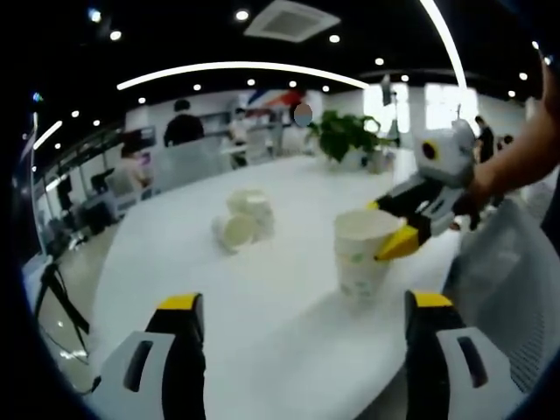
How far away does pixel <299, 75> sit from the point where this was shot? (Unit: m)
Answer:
5.124
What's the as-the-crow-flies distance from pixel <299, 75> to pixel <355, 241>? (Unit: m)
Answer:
6.925
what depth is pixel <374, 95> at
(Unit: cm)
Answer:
469.4
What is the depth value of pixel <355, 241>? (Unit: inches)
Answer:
6.7
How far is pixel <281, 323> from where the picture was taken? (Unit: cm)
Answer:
20.9
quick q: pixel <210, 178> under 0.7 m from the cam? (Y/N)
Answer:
N.
